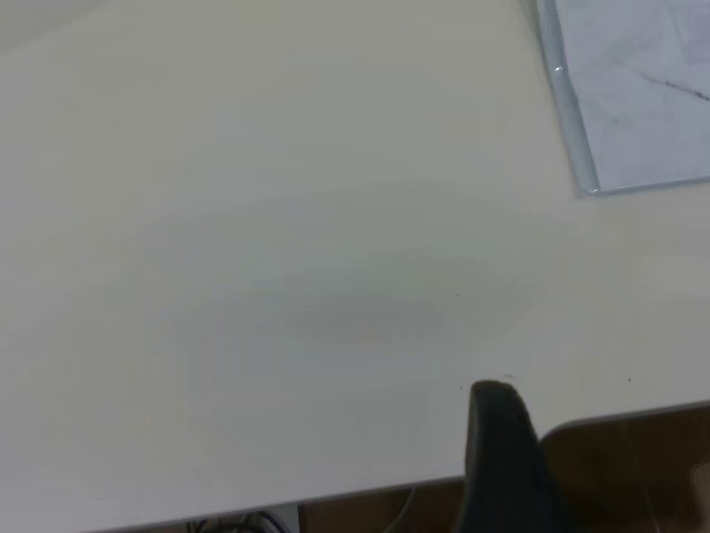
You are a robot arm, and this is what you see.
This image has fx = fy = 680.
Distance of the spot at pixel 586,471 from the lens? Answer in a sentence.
From the lens, the spot at pixel 586,471 is about 49.4 inches away.
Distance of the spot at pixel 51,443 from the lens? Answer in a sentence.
From the lens, the spot at pixel 51,443 is about 18.9 inches away.
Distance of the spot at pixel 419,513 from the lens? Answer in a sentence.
From the lens, the spot at pixel 419,513 is about 44.9 inches away.
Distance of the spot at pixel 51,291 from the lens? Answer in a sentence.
From the lens, the spot at pixel 51,291 is about 20.9 inches away.
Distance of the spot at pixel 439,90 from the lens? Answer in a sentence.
From the lens, the spot at pixel 439,90 is about 23.0 inches away.
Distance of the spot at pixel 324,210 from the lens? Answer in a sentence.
From the lens, the spot at pixel 324,210 is about 21.4 inches away.
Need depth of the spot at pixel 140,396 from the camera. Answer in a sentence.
The spot at pixel 140,396 lies at roughly 19.3 inches from the camera.
